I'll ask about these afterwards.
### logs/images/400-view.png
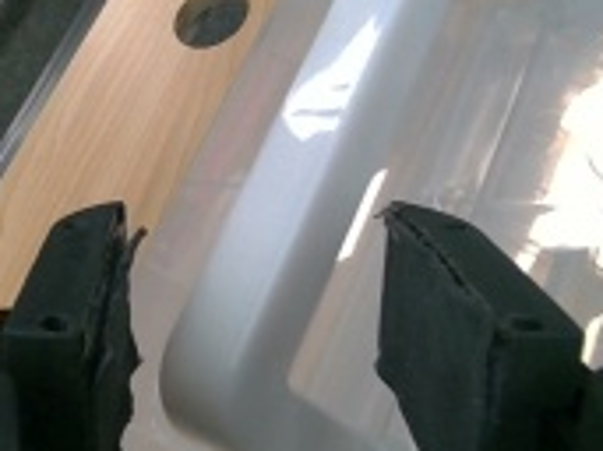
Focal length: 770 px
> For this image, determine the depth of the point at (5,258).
43.7 centimetres
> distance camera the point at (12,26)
143.3 centimetres
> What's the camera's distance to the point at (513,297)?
8.4 centimetres
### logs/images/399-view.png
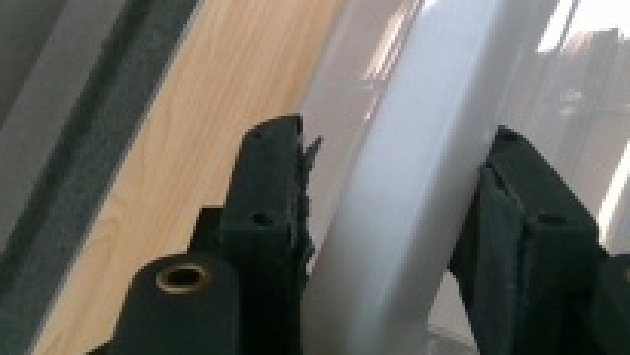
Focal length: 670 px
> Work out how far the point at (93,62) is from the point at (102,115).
14.4 centimetres
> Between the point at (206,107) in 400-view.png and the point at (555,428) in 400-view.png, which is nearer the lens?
the point at (555,428) in 400-view.png
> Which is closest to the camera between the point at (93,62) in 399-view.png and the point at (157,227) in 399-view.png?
the point at (157,227) in 399-view.png
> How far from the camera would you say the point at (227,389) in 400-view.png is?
10.1 centimetres
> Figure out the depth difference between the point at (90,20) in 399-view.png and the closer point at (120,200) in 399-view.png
105.1 centimetres
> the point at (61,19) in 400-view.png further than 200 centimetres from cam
no
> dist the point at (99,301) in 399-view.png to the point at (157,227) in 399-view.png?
6.2 centimetres
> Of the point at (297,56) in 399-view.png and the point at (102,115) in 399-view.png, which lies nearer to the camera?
the point at (297,56) in 399-view.png
